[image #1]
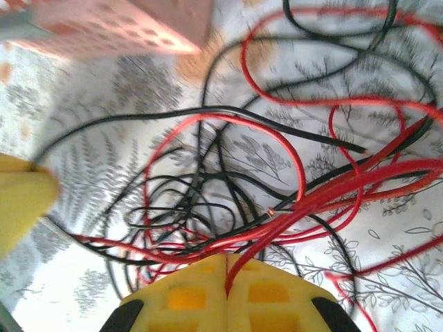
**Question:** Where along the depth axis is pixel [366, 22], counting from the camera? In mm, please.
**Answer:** Approximately 136 millimeters.

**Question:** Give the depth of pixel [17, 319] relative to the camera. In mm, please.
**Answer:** Approximately 303 millimeters.

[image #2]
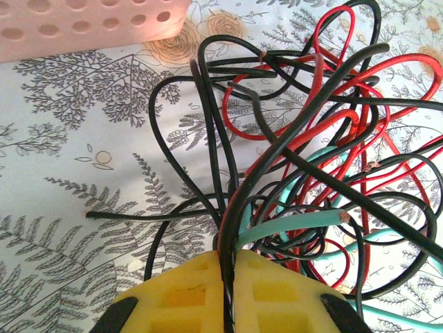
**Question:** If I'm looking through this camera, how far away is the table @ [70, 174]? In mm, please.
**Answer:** Somewhere near 135 millimeters.

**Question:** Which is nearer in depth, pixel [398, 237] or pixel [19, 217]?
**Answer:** Pixel [19, 217], I think.

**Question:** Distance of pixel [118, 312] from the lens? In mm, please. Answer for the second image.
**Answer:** About 59 millimeters from the camera.

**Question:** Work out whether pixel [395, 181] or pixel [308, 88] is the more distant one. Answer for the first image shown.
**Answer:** That's pixel [308, 88].

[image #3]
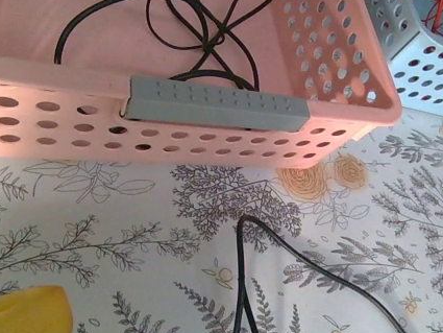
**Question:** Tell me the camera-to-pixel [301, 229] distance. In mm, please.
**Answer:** Around 251 millimeters.

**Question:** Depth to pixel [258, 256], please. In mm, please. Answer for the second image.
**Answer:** Depth: 86 millimeters.

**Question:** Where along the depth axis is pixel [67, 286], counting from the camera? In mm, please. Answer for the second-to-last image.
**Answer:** Pixel [67, 286] sits about 122 millimeters away.

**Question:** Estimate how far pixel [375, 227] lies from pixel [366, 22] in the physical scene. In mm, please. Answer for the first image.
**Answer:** approx 103 millimeters

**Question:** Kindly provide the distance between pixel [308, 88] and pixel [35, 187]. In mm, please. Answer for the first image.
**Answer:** About 147 millimeters apart.

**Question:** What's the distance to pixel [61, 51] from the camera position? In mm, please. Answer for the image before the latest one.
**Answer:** It's 148 millimeters away.

